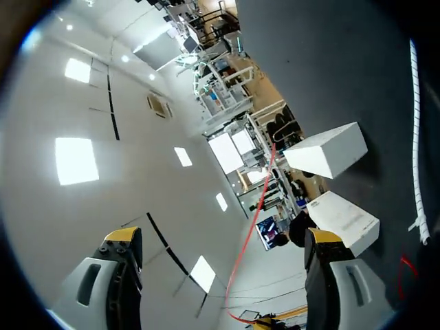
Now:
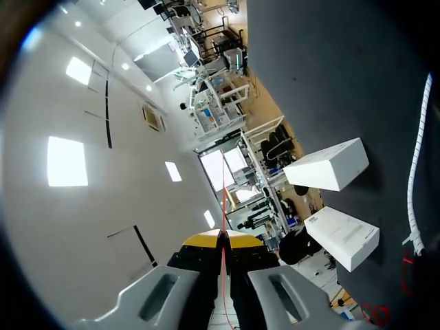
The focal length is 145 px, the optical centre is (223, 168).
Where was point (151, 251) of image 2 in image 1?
[164, 236]
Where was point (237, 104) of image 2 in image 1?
[243, 86]
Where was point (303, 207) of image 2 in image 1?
[313, 189]
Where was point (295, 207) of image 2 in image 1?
[306, 188]
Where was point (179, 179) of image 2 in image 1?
[190, 163]
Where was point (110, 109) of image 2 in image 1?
[114, 102]
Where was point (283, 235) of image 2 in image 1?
[293, 217]
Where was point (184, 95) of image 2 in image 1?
[188, 80]
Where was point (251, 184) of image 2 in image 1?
[261, 166]
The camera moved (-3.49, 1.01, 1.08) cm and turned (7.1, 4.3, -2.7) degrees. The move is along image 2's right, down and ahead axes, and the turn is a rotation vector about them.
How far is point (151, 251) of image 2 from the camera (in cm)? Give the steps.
Same point in image 1: (164, 236)
Lens distortion: too large to triangulate
Depth by eye ≈ 172.9 cm
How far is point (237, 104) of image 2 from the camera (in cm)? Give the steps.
Same point in image 1: (243, 86)
Lens distortion: too large to triangulate
Depth by eye ≈ 443.6 cm
